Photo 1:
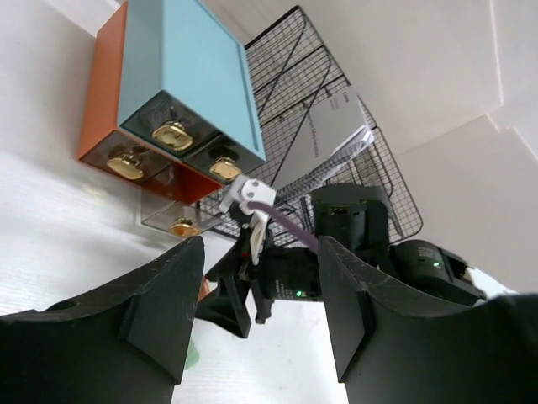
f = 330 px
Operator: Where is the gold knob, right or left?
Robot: left
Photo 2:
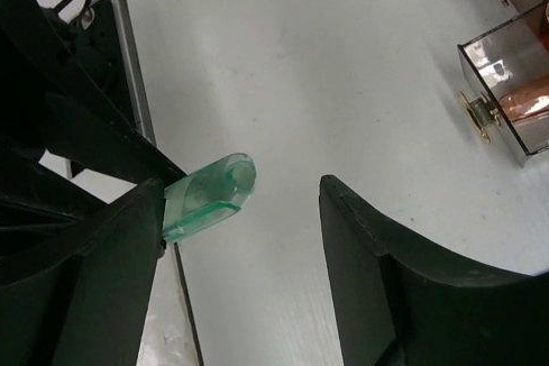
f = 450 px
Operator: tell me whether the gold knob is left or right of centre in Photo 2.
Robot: right
